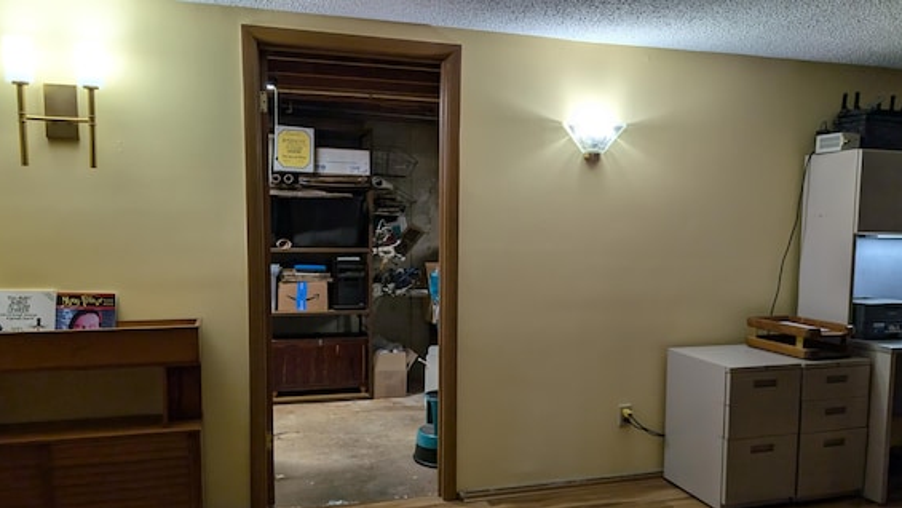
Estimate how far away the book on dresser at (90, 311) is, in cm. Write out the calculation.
Edge pixels: (55, 310), (117, 311)
Real size ≈ 24.2 cm
Apparent size = √((117 - 55)² + (311 - 310)²) = 62 px
Focal length ≈ 690 px
Distance from the camera = focal length · real size / apparent size = 690 · 24.2 / 62 = 269.3 cm
